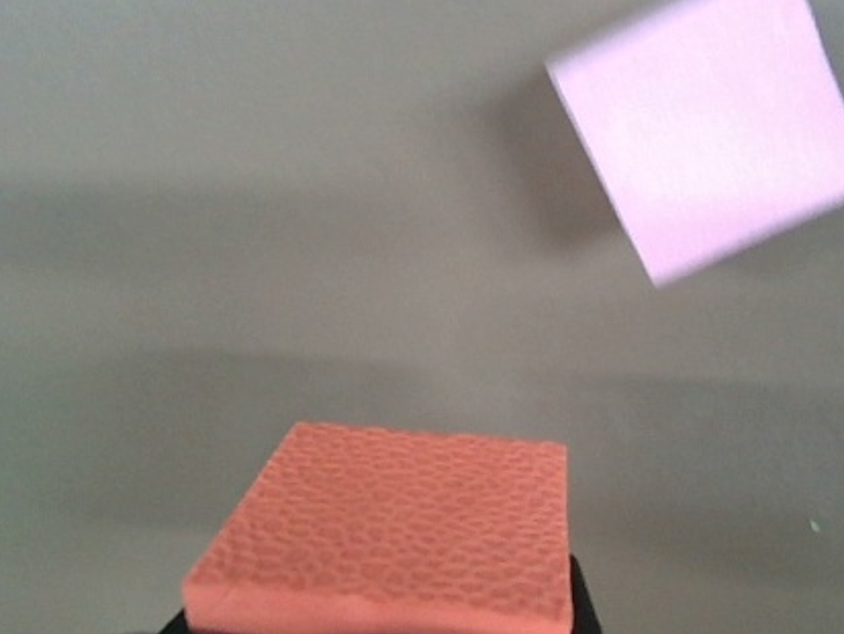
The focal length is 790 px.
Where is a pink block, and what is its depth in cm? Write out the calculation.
Pixel: (710, 113)
Edges: (665, 6), (769, 235)
Apparent size = √((769 − 665)² + (235 − 6)²) = 252 px
Physical size ≈ 6.2 cm
Depth = focal length × physical size ÷ apparent size = 790 × 6.2 ÷ 252 = 19.4 cm
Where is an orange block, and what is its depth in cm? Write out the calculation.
Pixel: (377, 604)
Edges: (186, 611), (571, 611)
Apparent size = 571 − 186 = 385 px
Physical size ≈ 5.7 cm
Depth = focal length × physical size ÷ apparent size = 790 × 5.7 ÷ 385 = 11.7 cm
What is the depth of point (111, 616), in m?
0.345
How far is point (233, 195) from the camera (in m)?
0.273
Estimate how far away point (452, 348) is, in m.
0.284
